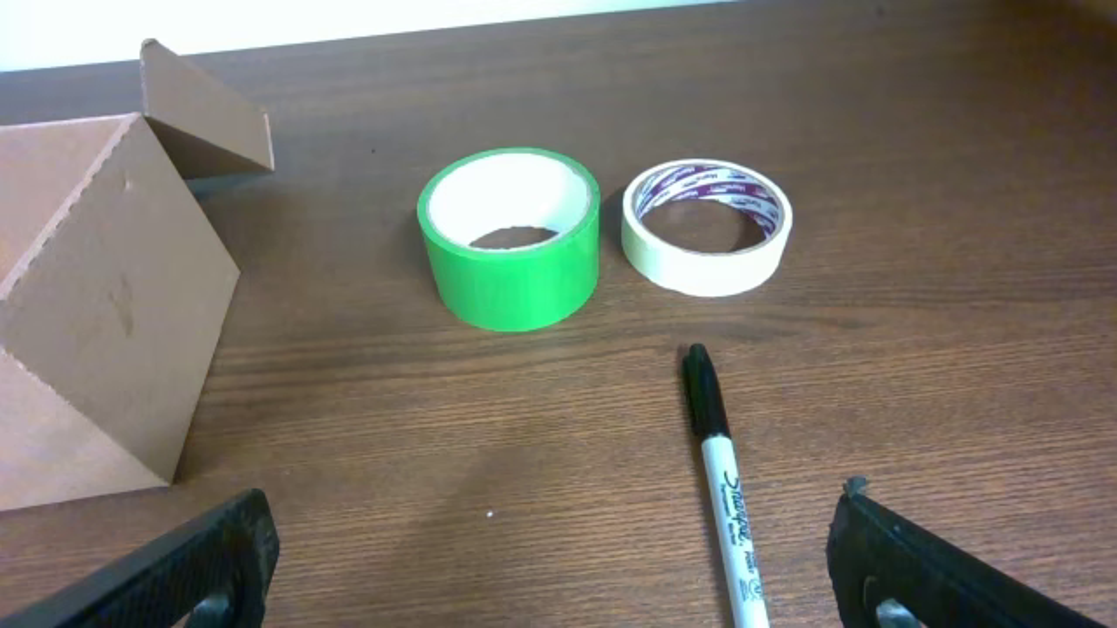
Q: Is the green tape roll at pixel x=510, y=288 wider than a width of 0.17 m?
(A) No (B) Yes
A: (A) No
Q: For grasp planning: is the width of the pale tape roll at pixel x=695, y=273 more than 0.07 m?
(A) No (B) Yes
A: (B) Yes
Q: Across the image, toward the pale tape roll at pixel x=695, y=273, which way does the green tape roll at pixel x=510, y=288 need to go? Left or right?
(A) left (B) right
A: (B) right
